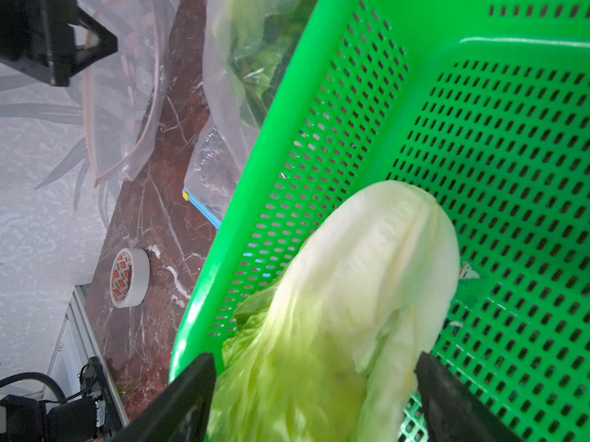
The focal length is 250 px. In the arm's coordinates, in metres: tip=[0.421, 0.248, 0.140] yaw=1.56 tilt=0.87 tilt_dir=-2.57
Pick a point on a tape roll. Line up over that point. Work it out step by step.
Tape roll: at (137, 275)
Going straight down, the gripper lands at: (396, 326)
Gap right in the image ≈ -0.406 m
Gap up in the image ≈ 0.040 m
Image right, in the arm's axes = (cos(yaw), sin(yaw)) = (cos(1.56), sin(1.56)) = (0.011, 1.000)
Image up, in the arm's axes = (-sin(yaw), cos(yaw)) = (-1.000, 0.011)
Move = gap right · image right + gap up · image up = -0.406 · (0.011, 1.000) + 0.040 · (-1.000, 0.011) = (-0.044, -0.406) m
New position = tip + move = (0.421, 0.248) + (-0.044, -0.406) = (0.377, -0.158) m
Length of the move = √((-0.044)² + (-0.406)²) = 0.408 m
Already lined up (within 0.02 m)? 0.408 ≥ 0.02, so no
